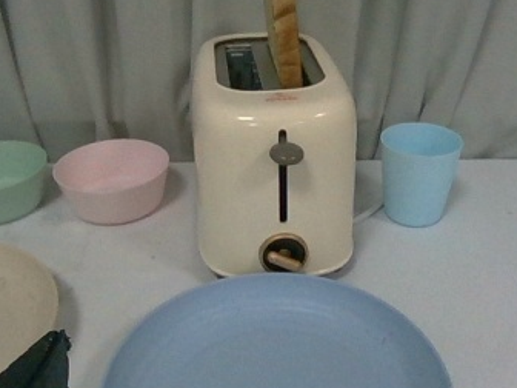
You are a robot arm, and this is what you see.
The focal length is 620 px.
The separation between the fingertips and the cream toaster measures 14 inches.
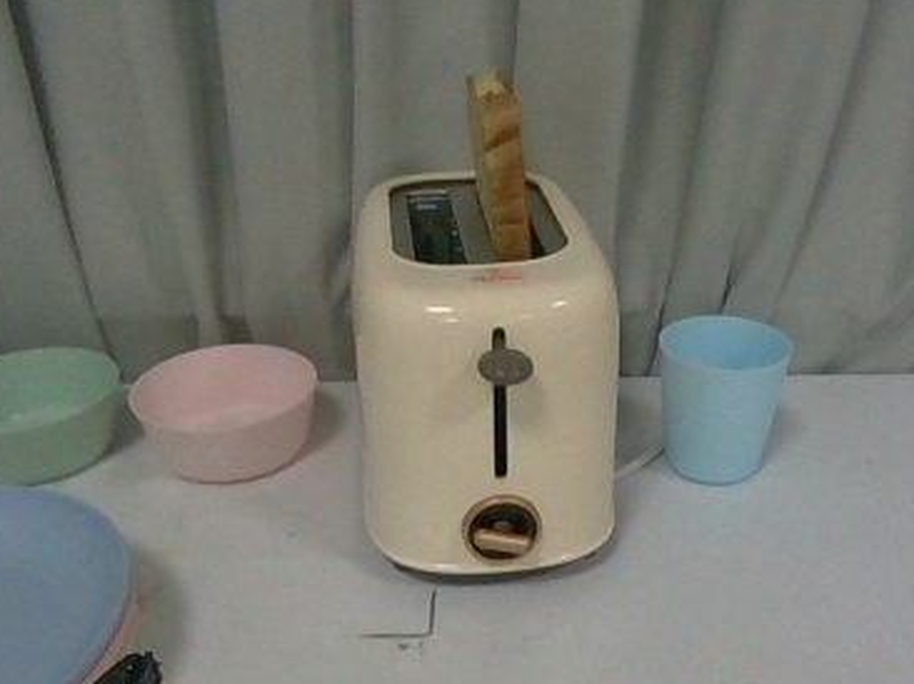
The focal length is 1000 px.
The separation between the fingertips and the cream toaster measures 14 inches.
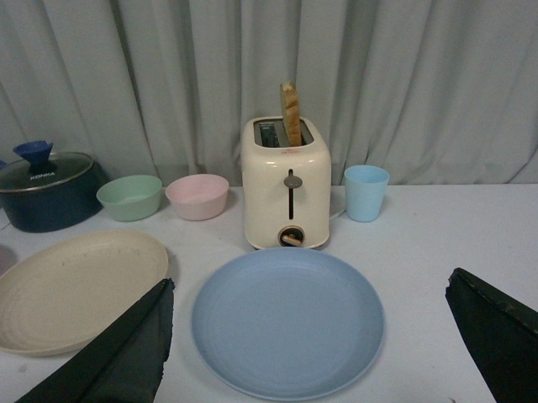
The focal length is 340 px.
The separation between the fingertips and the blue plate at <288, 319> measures 13 inches.
